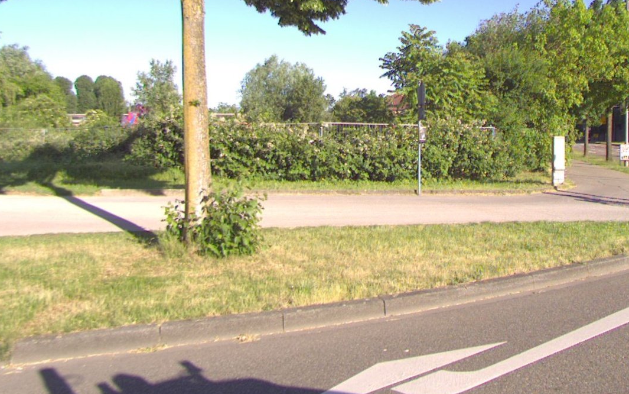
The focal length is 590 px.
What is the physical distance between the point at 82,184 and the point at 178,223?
25.0 ft

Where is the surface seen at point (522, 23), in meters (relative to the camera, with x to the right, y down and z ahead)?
(10.19, -8.09, 27.37)

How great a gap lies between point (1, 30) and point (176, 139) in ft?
56.8

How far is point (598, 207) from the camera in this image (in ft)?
40.9

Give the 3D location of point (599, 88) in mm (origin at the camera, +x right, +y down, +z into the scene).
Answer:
(14973, -5444, 29368)

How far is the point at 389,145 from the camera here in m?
19.2

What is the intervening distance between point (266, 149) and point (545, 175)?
984cm

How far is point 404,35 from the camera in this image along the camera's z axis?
22395 mm

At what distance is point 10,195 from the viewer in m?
13.1

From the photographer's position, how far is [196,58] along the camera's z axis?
23.3 feet

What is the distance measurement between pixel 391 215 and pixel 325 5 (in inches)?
180

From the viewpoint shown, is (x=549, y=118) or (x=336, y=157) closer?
(x=336, y=157)

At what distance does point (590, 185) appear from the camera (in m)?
17.6

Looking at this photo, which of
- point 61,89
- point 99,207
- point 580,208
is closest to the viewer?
point 99,207

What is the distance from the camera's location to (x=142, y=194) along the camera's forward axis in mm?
13249

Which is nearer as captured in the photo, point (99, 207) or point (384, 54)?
point (99, 207)

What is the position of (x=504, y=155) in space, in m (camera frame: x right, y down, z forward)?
(6.95, -1.43, 20.93)

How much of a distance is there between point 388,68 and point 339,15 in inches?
645

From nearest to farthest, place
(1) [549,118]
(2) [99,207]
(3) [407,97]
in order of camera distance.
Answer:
(2) [99,207] < (3) [407,97] < (1) [549,118]

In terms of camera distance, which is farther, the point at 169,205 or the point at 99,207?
the point at 99,207

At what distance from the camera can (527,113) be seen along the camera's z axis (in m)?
23.8

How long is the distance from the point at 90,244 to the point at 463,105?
16342 millimetres

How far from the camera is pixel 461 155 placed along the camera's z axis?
19.9m
